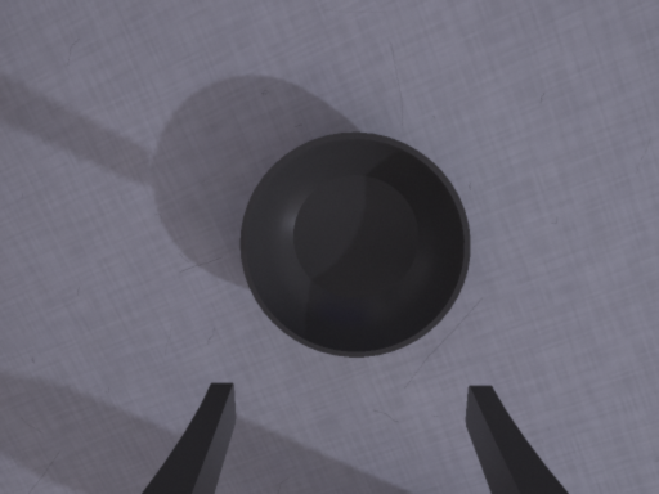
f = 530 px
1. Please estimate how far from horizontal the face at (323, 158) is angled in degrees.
52°.
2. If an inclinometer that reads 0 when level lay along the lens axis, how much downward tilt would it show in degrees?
77°.
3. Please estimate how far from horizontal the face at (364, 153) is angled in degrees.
52°.
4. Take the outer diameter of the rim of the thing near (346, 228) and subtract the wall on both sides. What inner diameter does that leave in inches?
3.5 inches.
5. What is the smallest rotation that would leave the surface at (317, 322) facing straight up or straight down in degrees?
56°.
